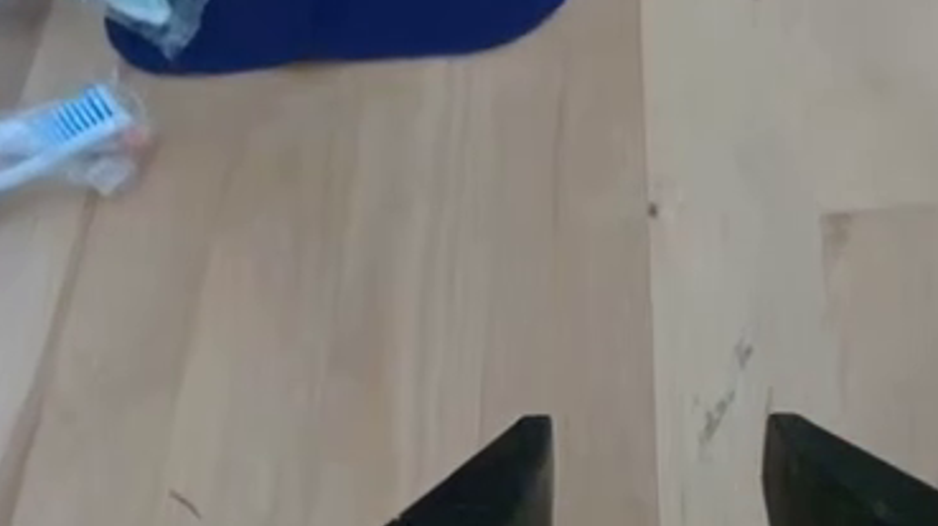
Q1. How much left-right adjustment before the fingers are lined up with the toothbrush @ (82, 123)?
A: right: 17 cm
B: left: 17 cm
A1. B

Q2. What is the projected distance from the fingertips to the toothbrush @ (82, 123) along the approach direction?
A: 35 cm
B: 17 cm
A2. B

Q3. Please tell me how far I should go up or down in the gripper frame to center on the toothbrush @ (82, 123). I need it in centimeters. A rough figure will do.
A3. up: 2 cm

